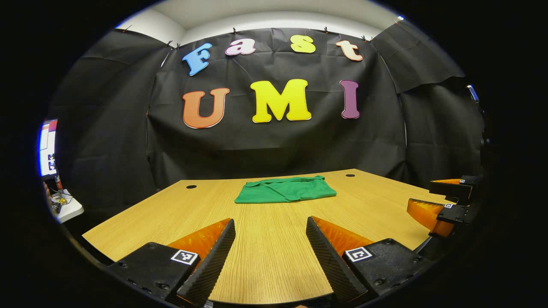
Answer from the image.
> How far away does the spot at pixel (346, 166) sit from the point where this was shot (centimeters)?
72.6 centimeters
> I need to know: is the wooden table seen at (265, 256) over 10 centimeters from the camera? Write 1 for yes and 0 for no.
1
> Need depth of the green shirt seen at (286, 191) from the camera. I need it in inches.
17.6 inches
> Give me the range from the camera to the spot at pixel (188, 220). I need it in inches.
10.3 inches
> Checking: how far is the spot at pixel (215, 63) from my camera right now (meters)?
0.565 meters
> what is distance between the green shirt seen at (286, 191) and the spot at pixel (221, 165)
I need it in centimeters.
40.7 centimeters
